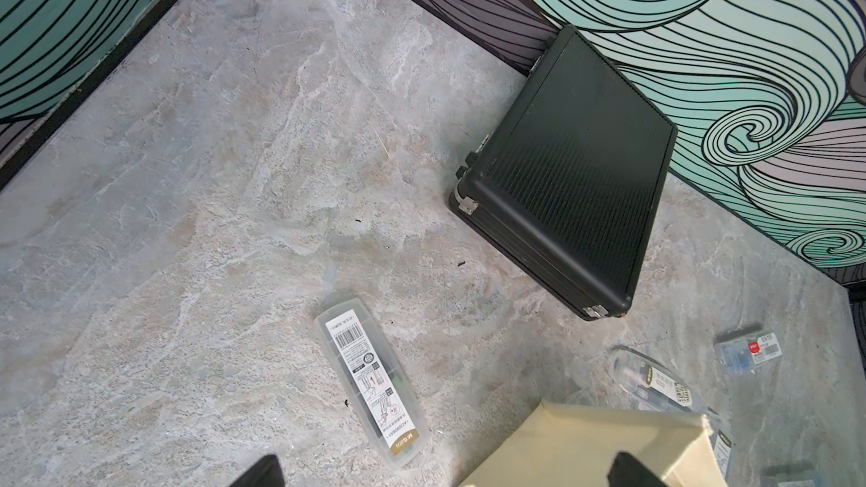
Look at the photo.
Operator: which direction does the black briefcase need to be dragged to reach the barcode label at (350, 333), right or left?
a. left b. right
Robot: a. left
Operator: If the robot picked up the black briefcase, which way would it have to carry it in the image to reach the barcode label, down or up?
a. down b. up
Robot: a. down
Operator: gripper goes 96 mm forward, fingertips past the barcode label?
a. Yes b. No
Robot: b. No
